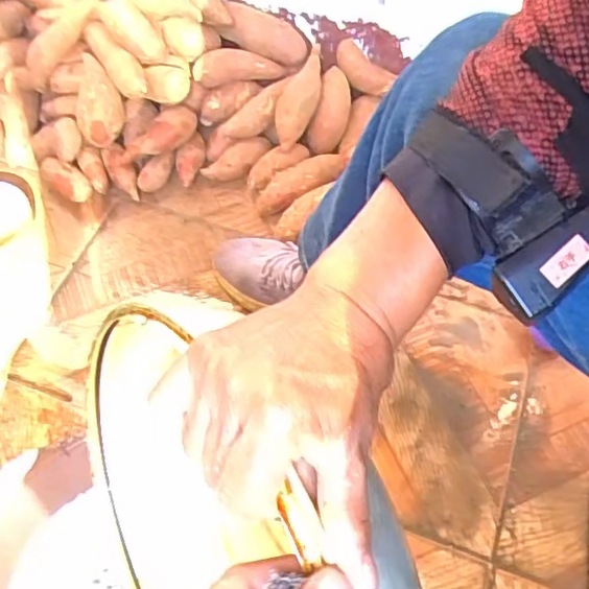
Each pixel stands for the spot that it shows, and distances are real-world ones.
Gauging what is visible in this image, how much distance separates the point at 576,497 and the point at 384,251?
20.59 inches

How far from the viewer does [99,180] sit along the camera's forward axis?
866 mm

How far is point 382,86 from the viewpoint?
90.9cm

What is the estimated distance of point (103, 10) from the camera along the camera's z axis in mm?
862

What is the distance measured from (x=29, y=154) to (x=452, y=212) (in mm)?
796

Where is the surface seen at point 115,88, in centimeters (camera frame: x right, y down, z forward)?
(-25.3, -29.1, 88.0)

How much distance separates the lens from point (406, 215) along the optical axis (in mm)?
292

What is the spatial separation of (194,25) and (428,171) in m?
0.696

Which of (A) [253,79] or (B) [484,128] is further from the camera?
(A) [253,79]

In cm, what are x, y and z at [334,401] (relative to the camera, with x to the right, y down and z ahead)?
(1.7, 4.5, 26.2)

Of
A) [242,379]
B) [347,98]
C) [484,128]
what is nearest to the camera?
[242,379]

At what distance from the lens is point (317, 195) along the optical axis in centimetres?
81.7

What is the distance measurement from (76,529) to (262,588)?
38.9cm

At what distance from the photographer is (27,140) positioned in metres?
0.910

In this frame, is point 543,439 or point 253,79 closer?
point 543,439

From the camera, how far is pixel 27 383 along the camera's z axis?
0.745 m

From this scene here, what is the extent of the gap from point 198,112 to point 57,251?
0.931 ft

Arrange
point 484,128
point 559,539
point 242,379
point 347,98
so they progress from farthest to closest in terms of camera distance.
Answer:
point 347,98 → point 559,539 → point 484,128 → point 242,379

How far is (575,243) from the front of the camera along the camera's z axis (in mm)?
289

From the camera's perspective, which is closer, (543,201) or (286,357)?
(286,357)

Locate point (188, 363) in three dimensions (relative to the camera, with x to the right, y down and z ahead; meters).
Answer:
(-0.050, 0.033, 0.296)

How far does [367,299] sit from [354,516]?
9.7cm

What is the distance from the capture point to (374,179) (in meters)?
0.454
